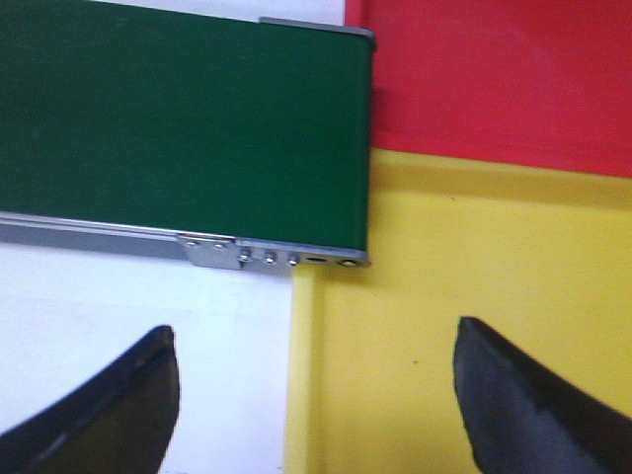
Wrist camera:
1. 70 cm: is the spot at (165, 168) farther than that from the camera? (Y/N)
N
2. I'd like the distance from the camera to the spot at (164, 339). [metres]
Roughly 0.106 m from the viewpoint.
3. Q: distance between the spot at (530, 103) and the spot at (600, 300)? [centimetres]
Close to 16.6 cm.
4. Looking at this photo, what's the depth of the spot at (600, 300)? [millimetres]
Estimated at 359 mm.
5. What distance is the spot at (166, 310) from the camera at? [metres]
That's 0.332 m.
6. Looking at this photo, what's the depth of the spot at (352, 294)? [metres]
Looks like 0.344 m.
